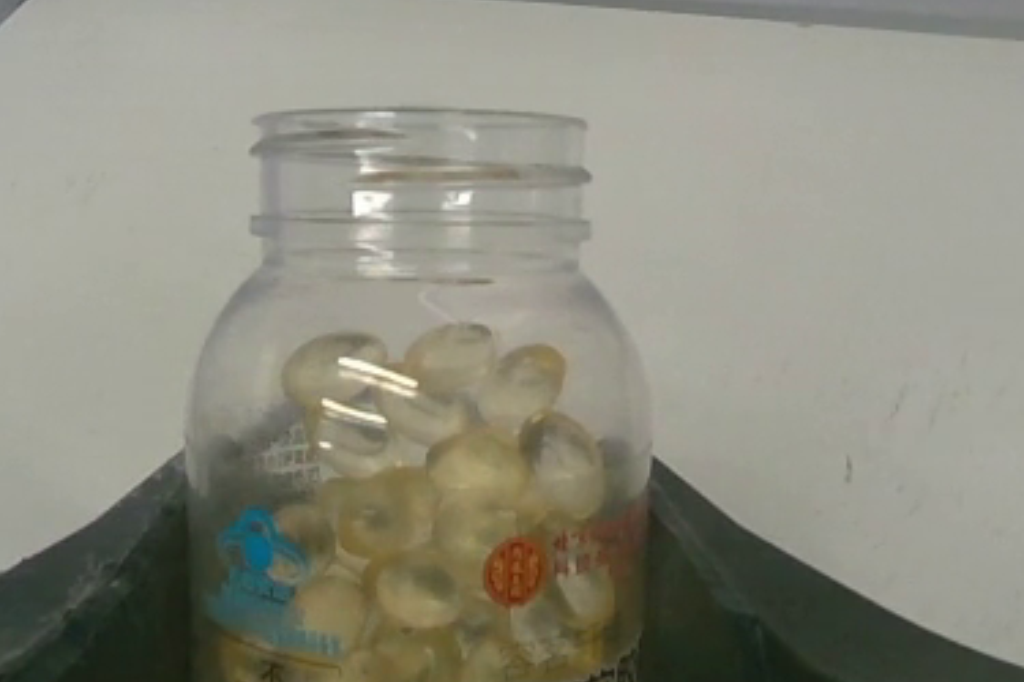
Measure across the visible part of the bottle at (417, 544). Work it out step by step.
Physical size ≈ 4.6 cm
Endpoints: (192, 544), (643, 544)
Size in the image = 643 − 192 = 451 px
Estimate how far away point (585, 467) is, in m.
0.10
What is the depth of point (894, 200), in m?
0.53
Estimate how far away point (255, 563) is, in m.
0.10
